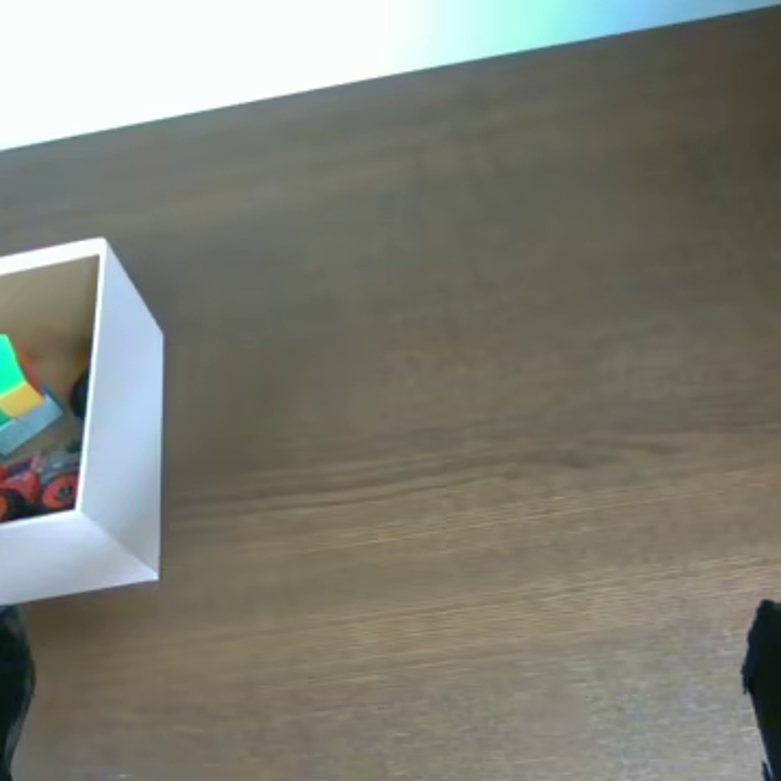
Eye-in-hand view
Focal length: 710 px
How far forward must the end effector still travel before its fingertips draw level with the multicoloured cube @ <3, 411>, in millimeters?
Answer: 334 mm.
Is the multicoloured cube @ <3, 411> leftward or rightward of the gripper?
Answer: Left.
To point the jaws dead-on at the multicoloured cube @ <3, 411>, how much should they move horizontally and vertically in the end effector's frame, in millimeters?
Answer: 241 mm left, 131 mm down.
